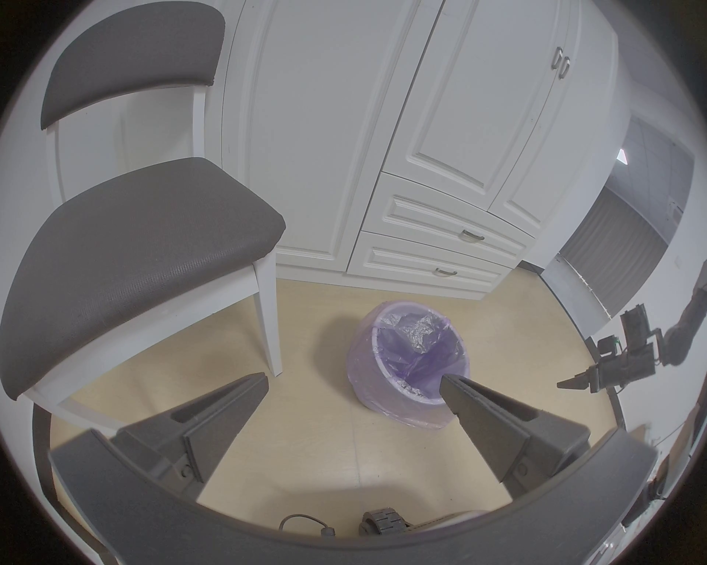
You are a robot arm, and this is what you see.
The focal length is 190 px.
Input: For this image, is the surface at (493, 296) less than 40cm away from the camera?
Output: no
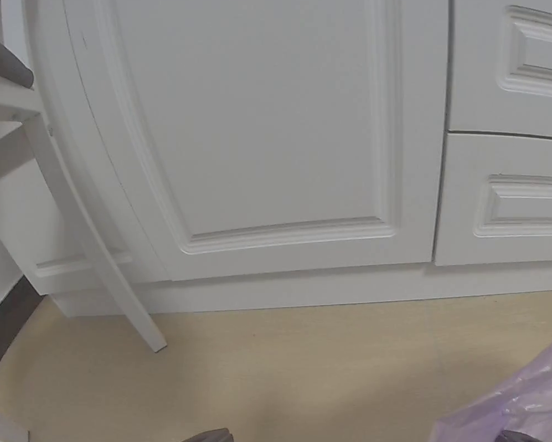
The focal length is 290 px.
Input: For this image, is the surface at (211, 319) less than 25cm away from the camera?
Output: no
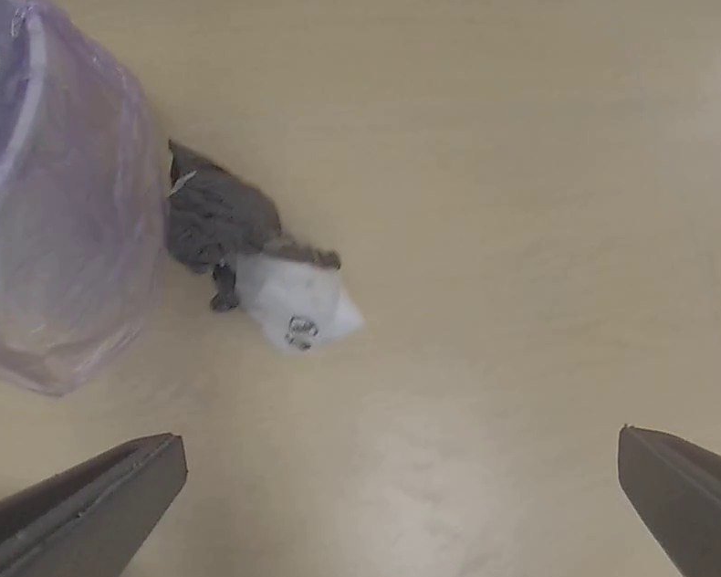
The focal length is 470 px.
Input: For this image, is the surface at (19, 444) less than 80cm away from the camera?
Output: yes
